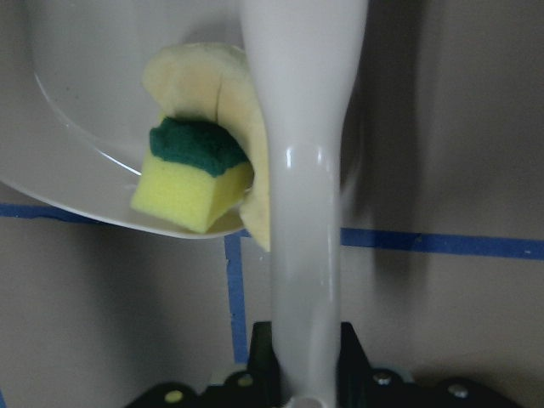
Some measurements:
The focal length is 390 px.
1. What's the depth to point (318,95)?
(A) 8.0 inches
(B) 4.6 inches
B
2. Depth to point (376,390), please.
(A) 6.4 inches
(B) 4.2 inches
B
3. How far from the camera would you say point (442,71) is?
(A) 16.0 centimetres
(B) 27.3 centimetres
A
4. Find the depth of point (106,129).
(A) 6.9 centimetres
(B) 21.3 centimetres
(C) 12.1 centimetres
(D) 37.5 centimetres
B
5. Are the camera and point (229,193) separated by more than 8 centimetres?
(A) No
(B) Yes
B
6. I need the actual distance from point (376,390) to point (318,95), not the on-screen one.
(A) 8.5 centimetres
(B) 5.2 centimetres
A
